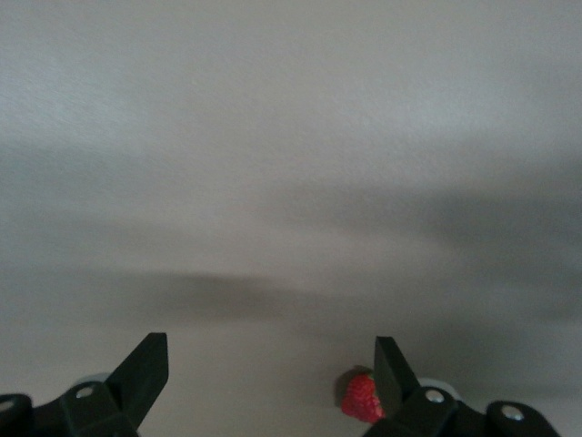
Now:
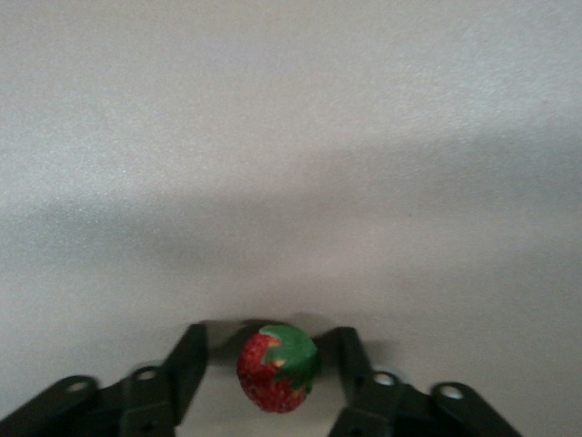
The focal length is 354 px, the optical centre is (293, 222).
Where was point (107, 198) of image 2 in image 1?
[291, 280]
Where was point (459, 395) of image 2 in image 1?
on the gripper
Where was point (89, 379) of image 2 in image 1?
on the gripper
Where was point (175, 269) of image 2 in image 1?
[317, 328]
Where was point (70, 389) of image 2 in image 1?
on the gripper
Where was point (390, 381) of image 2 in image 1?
on the gripper
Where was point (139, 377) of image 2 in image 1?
on the gripper
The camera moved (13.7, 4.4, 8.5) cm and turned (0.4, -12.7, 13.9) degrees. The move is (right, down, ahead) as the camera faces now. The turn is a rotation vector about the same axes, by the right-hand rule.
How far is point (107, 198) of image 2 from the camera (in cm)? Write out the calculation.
Same point in image 1: (291, 280)
Lens distortion: small
Without the rotation = (291, 280) rotated by (-0.4, 12.7, -13.9) degrees = (385, 273)
Disparity in x = 385 − 107 = 278 px
Pixels from centre = 385 − 293 = 92 px
Depth = (focal length × move right − pixels from centre × move ahead) ÷ disparity = (354 × 13.7 − 92 × 8.5) ÷ 278 = (4849.8 − 782) ÷ 278 = 4067.8 ÷ 278 = 14.6 cm
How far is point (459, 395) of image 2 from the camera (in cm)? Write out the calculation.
Same point in image 1: it moves with the camera, so can't triangulate
Depth by eye ≈ 10.2 cm
